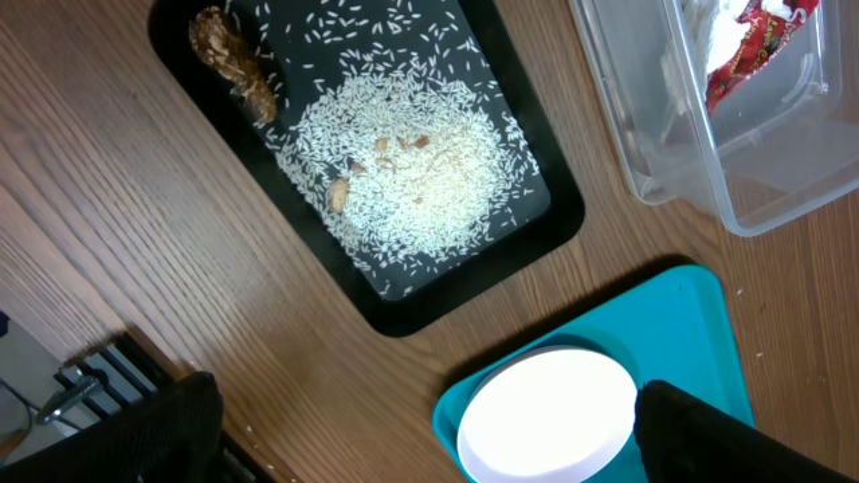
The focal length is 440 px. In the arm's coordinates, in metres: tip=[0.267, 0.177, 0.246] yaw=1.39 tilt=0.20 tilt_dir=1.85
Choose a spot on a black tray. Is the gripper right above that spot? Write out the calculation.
Black tray: at (397, 317)
Going straight down, the gripper lands at: (371, 169)
Gap right in the image: about 0.016 m
Gap up in the image: about -0.123 m
Image right, in the arm's axes = (cos(yaw), sin(yaw)) = (cos(1.39), sin(1.39)) = (0.180, 0.984)
Image up, in the arm's axes = (-sin(yaw), cos(yaw)) = (-0.984, 0.180)
Move = gap right * image right + gap up * image up = 0.016 * (0.180, 0.984) + (-0.123) * (-0.984, 0.180) = (0.124, -0.006) m
New position = tip + move = (0.267, 0.177) + (0.124, -0.006) = (0.391, 0.171) m
Distance to move = sqrt(0.124^2 + (-0.006)^2) = 0.124 m
Lined up (within 0.02 m)? 0.124 >= 0.02, so no
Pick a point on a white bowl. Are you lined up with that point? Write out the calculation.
White bowl: at (550, 413)
Going straight down, the gripper lands at: (371, 169)
Gap right in the image: about 0.172 m
Gap up in the image: about -0.258 m
Image right, in the arm's axes = (cos(yaw), sin(yaw)) = (cos(1.39), sin(1.39)) = (0.180, 0.984)
Image up, in the arm's axes = (-sin(yaw), cos(yaw)) = (-0.984, 0.180)
Move = gap right * image right + gap up * image up = 0.172 * (0.180, 0.984) + (-0.258) * (-0.984, 0.180) = (0.285, 0.123) m
New position = tip + move = (0.267, 0.177) + (0.285, 0.123) = (0.552, 0.300) m
Distance to move = sqrt(0.285^2 + 0.123^2) = 0.310 m
Lined up (within 0.02 m)? 0.310 >= 0.02, so no
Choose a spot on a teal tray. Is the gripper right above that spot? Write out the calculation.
Teal tray: at (661, 329)
Going straight down, the gripper lands at: (371, 169)
Gap right in the image: about 0.280 m
Gap up in the image: about -0.168 m
Image right, in the arm's axes = (cos(yaw), sin(yaw)) = (cos(1.39), sin(1.39)) = (0.180, 0.984)
Image up, in the arm's axes = (-sin(yaw), cos(yaw)) = (-0.984, 0.180)
Move = gap right * image right + gap up * image up = 0.280 * (0.180, 0.984) + (-0.168) * (-0.984, 0.180) = (0.216, 0.245) m
New position = tip + move = (0.267, 0.177) + (0.216, 0.245) = (0.483, 0.422) m
Distance to move = sqrt(0.216^2 + 0.245^2) = 0.327 m
Lined up (within 0.02 m)? 0.327 >= 0.02, so no
